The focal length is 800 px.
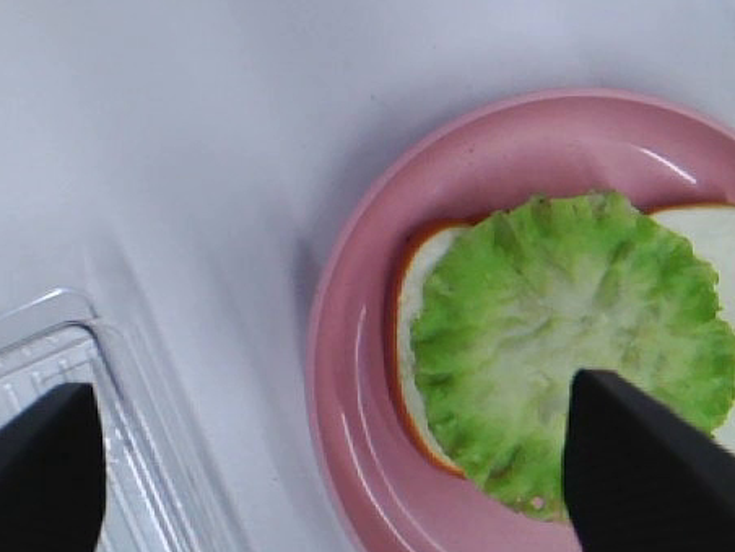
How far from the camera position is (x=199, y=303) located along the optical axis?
308mm

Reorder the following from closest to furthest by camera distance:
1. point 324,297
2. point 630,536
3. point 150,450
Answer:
point 630,536, point 324,297, point 150,450

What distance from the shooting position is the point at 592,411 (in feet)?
0.369

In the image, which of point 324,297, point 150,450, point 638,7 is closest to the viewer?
point 324,297

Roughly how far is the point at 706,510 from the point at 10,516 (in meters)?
0.073

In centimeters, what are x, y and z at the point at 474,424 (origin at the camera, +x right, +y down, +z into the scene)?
(3.7, 5.2, 29.1)

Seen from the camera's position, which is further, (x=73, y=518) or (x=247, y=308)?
(x=247, y=308)

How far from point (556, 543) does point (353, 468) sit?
3.37 inches

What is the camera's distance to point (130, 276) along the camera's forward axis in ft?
1.002

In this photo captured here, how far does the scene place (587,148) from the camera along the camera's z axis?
313 millimetres

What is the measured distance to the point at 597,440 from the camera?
0.111 m

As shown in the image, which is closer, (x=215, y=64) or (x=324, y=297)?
(x=324, y=297)

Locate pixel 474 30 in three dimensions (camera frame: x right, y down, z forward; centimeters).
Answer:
(4.3, -9.9, 32.1)

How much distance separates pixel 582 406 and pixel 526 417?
18.3 centimetres

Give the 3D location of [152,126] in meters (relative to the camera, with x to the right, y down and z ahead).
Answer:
(-0.084, -0.058, 0.306)

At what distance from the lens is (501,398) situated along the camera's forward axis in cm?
29.3

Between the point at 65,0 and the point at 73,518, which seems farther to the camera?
the point at 65,0

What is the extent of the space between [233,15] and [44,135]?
8.7cm

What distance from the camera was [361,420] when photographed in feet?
1.002

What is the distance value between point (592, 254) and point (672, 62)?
9.6 centimetres

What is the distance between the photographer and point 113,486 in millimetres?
304

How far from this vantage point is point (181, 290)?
1.009 ft

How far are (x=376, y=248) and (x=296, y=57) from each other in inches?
3.26
